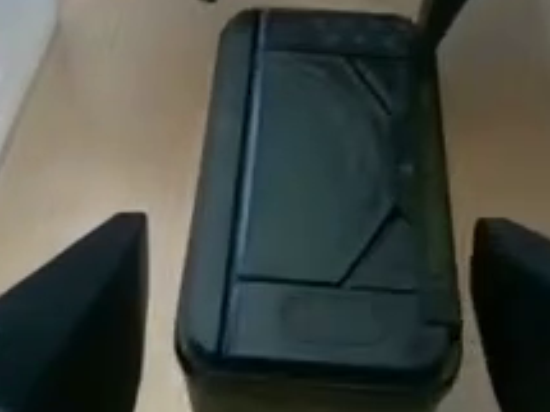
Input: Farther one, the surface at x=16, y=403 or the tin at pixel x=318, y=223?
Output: The tin at pixel x=318, y=223
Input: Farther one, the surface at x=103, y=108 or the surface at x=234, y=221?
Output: The surface at x=103, y=108
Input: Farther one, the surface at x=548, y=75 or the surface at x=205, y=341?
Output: The surface at x=548, y=75
